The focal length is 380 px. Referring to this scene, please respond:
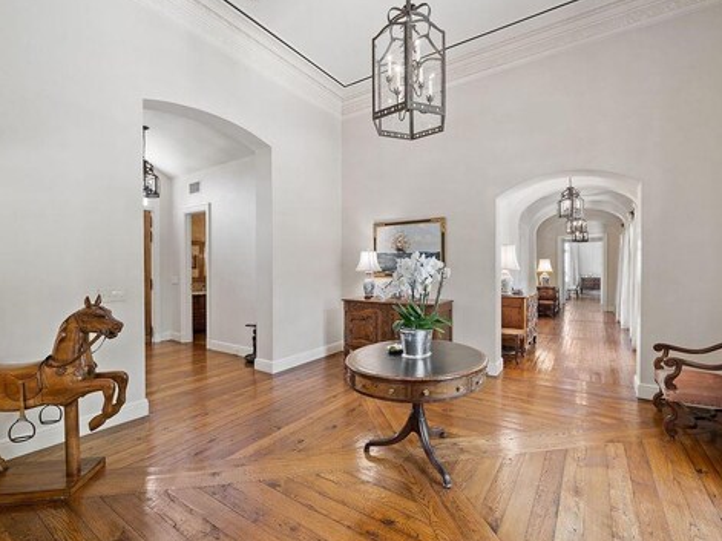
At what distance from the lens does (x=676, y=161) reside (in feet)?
11.1

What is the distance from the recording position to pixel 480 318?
4.53 meters

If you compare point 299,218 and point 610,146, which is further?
point 299,218

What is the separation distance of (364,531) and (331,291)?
3.89m

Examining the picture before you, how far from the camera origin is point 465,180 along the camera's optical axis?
459 cm

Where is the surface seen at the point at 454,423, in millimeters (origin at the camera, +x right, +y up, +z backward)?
(778, -1254, -3087)

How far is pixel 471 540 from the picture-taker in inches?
70.0

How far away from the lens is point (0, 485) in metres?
2.28

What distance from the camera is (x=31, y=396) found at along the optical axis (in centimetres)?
220

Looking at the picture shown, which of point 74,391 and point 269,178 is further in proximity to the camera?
point 269,178

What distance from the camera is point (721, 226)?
3.21 m

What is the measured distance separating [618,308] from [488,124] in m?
6.27

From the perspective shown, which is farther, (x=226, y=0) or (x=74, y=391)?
(x=226, y=0)

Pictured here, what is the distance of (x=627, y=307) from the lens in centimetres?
714

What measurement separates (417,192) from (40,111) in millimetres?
3714

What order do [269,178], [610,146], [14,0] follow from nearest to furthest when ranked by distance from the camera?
[14,0], [610,146], [269,178]

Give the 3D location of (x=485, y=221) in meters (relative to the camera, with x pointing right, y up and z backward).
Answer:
(1.49, 0.58, -4.45)

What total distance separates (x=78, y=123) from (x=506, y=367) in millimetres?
5002

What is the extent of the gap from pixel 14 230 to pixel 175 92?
5.80 ft

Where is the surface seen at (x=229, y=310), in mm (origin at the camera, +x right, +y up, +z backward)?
(-2003, -611, -5984)

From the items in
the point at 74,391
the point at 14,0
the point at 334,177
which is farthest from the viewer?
the point at 334,177

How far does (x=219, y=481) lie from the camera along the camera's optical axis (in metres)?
2.34

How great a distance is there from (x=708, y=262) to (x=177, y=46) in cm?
526
